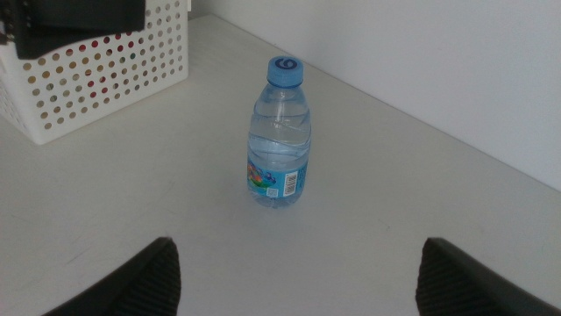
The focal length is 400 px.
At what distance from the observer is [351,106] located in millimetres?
606

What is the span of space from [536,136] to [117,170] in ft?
1.665

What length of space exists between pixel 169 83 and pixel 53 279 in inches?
12.91

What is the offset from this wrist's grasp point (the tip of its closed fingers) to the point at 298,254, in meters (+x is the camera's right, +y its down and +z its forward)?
(0.016, 0.062, 0.274)

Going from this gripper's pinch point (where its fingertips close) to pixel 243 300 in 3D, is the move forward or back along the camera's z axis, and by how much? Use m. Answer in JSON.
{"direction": "forward", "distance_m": 0.232}

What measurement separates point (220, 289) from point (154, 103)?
12.30 inches

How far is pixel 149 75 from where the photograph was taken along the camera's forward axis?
21.54 inches

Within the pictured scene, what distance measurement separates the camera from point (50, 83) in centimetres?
43.3

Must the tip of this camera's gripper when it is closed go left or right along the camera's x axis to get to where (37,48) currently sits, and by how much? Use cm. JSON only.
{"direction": "left", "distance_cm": 13.7}

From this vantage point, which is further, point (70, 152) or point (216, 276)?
point (70, 152)

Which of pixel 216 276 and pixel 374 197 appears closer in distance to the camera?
pixel 216 276

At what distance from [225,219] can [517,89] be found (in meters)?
0.379

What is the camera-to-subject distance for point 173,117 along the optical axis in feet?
1.788

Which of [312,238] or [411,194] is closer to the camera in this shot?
[312,238]

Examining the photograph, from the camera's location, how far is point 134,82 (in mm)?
530

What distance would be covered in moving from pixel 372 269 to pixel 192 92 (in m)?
0.366

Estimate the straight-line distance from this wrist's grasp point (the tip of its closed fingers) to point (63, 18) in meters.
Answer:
0.193

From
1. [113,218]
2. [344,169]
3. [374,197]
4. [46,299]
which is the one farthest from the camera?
[344,169]

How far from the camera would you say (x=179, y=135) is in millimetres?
516

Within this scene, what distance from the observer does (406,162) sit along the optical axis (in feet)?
1.694

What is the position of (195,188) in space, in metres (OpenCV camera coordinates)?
(-0.090, 0.032, 0.449)

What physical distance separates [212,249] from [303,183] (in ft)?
0.392

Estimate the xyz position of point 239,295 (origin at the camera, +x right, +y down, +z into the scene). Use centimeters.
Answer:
(-3.1, 12.1, 35.4)

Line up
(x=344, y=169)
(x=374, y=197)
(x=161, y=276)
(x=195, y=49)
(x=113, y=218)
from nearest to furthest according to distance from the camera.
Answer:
(x=161, y=276) → (x=113, y=218) → (x=374, y=197) → (x=344, y=169) → (x=195, y=49)

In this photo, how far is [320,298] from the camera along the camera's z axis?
14.18 inches

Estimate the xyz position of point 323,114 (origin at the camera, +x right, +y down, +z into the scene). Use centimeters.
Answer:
(7.1, -6.7, 58.3)

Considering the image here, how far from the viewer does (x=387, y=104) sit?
61.8cm
